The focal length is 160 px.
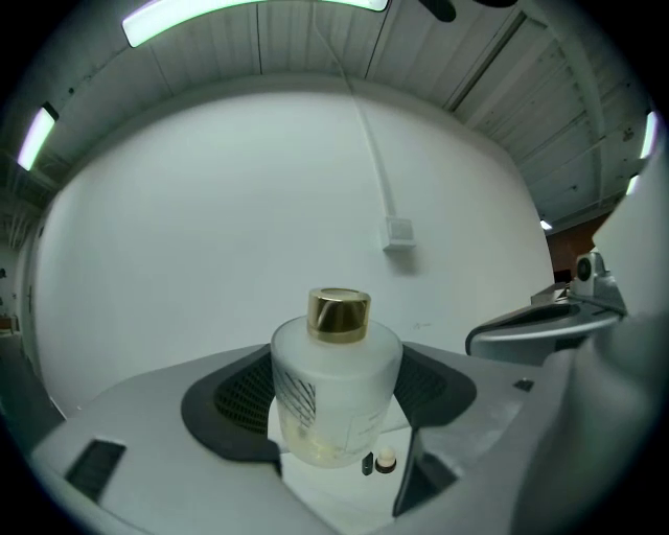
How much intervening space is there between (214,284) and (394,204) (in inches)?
22.83

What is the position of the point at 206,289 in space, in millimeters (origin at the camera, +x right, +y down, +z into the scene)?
(-329, 61, 342)

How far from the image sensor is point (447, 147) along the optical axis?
2.141 feet

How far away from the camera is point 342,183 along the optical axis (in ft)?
1.52

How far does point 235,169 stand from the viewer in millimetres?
419

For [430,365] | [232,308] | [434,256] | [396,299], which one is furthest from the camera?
[434,256]

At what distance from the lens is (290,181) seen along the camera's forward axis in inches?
17.22

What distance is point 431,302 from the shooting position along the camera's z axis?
433 mm

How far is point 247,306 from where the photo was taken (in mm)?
353

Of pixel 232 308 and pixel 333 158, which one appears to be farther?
pixel 333 158

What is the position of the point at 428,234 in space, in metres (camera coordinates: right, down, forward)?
(0.318, -0.108, 0.482)

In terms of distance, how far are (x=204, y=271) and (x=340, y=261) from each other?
1.197 feet

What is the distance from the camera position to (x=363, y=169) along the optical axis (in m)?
0.49

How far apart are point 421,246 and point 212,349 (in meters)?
0.67

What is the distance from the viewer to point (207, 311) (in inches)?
13.07

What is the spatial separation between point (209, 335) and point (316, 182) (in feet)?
1.72
